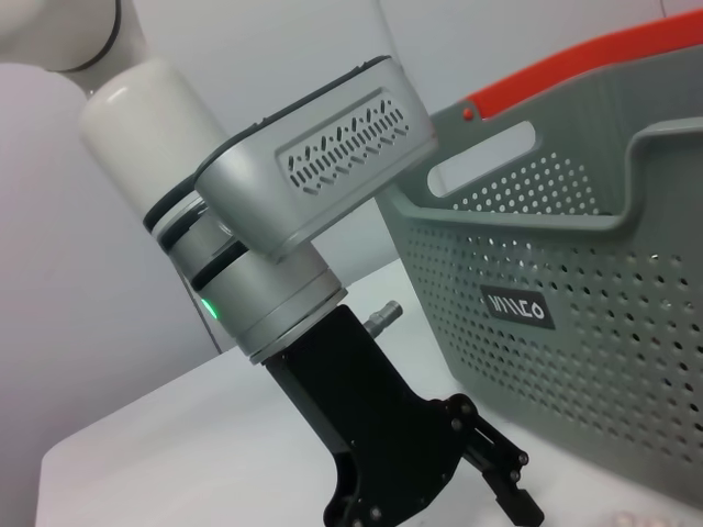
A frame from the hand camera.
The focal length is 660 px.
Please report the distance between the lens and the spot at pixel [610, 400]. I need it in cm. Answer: 33.3 centimeters
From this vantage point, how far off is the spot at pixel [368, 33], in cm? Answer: 83.4 centimeters
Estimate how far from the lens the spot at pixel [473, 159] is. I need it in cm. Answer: 88.7 centimeters
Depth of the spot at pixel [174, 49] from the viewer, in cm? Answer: 77.2 centimeters
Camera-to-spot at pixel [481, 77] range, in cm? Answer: 86.1 centimeters
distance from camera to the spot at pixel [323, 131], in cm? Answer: 27.5 centimeters
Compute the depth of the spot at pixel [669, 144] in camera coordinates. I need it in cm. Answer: 22.7 centimeters
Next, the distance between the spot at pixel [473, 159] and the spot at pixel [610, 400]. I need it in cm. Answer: 59.3 centimeters
